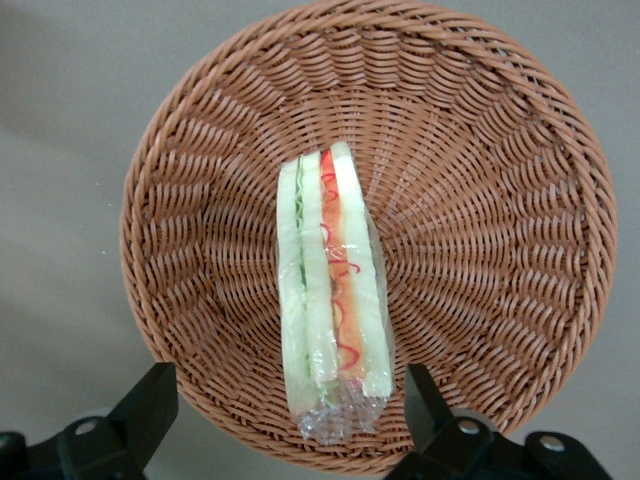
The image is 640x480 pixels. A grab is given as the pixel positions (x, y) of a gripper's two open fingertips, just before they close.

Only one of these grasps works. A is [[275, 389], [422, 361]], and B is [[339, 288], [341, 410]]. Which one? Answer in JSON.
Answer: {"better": "A", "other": "slips"}

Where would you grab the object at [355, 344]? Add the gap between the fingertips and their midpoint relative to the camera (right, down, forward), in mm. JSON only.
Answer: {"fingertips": [[251, 330], [423, 301]], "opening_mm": 87, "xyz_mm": [6, 35, 191]}

